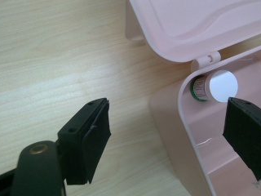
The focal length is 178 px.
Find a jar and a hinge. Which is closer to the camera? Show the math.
Jar: pixel (215, 87), depth ≈ 21.2 cm
Hinge: pixel (205, 60), depth ≈ 12.7 cm
Compare the depths: 12.7 < 21.2
Answer: hinge
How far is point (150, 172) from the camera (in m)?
0.249
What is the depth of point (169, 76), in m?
0.261
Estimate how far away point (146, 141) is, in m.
0.249
